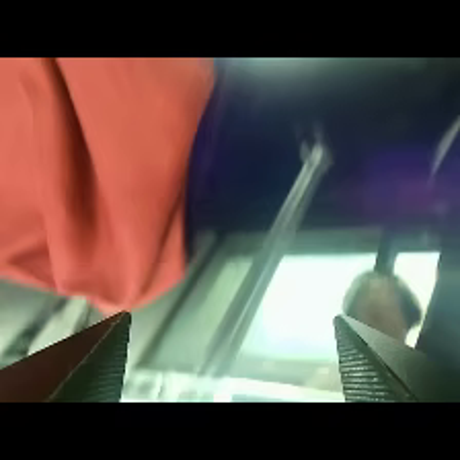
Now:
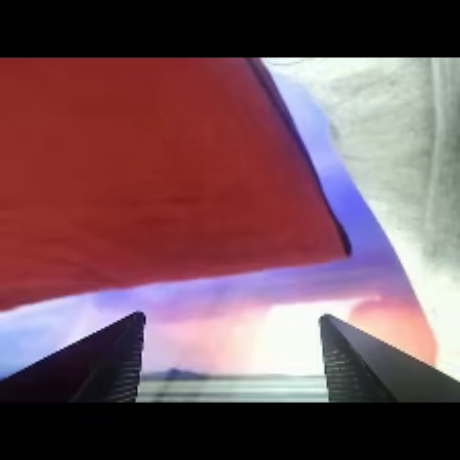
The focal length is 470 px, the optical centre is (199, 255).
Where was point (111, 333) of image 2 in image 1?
on the gripper
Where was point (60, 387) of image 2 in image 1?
on the gripper
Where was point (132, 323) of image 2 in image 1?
on the gripper
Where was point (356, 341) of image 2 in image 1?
on the gripper
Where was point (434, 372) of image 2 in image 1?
on the gripper
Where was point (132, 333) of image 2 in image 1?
on the gripper
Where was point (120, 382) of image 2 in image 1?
on the gripper
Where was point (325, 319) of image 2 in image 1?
on the gripper
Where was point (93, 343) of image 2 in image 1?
on the gripper
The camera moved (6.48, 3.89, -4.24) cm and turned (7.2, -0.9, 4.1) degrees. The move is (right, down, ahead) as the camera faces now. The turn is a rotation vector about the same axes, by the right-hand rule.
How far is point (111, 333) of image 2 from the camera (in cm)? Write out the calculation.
Same point in image 1: it moves with the camera, so can't triangulate
Depth ≈ 14.2 cm
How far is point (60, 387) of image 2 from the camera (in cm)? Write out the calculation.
Same point in image 1: it moves with the camera, so can't triangulate
Depth ≈ 10.5 cm
